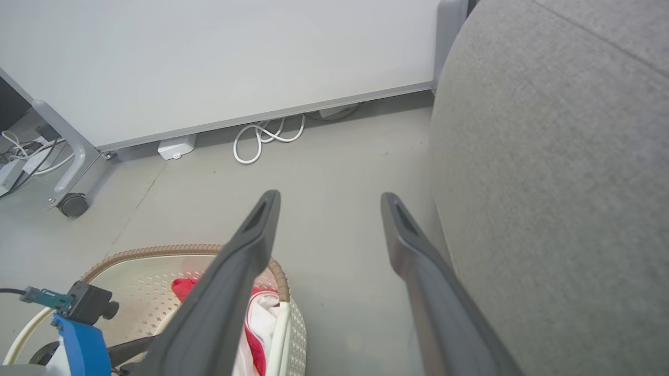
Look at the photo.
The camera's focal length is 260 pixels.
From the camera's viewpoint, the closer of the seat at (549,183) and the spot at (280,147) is the seat at (549,183).
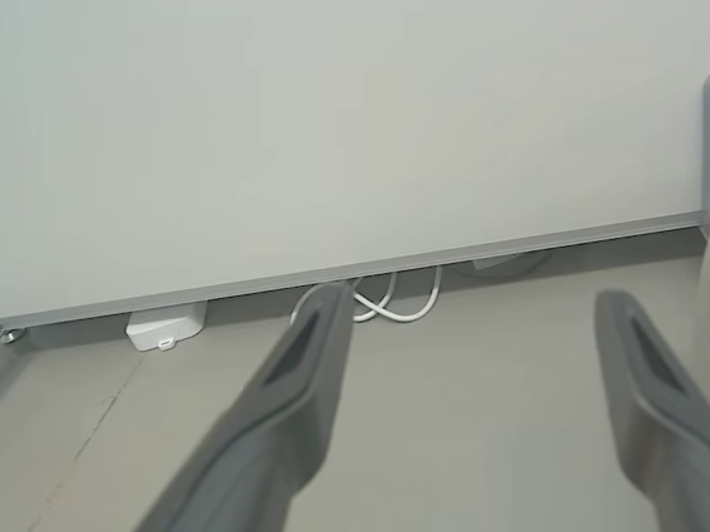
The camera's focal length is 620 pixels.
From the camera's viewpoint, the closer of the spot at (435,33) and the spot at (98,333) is the spot at (435,33).
